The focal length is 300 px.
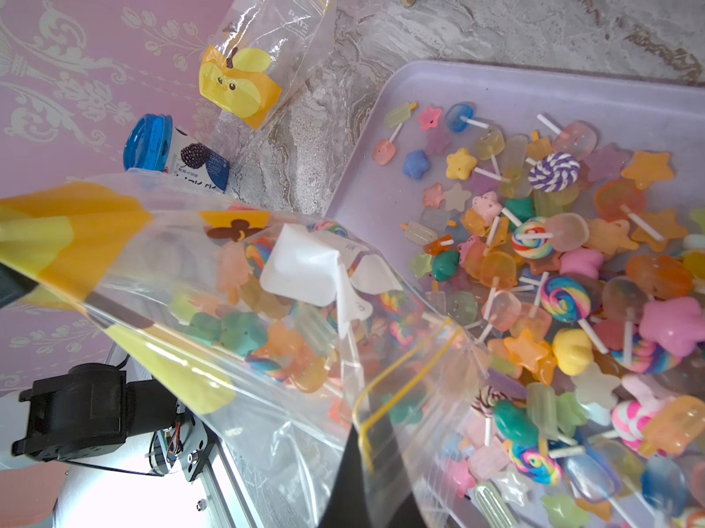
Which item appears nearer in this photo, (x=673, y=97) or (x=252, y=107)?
(x=673, y=97)

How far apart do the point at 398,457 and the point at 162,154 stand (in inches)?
17.77

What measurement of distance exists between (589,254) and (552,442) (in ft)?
0.327

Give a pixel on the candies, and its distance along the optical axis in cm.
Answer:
(561, 273), 16.5 cm

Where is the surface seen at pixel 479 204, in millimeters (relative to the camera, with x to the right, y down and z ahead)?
(91, -40, 208)

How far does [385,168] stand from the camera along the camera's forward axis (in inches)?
11.09

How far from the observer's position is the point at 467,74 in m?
0.240

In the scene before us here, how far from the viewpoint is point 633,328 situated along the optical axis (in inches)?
5.47

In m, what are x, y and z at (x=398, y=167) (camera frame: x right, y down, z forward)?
(0.043, -0.083, 0.272)

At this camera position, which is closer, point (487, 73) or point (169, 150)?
point (487, 73)

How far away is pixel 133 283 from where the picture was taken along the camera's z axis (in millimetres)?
103

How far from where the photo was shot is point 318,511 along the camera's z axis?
11.3cm

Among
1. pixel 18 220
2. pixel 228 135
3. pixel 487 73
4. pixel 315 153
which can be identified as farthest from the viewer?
pixel 228 135

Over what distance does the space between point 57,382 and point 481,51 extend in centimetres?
53.6

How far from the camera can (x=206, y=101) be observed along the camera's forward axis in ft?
1.869

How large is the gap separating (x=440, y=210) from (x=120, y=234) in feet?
0.666

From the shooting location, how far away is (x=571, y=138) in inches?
7.23

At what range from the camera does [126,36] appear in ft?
1.547
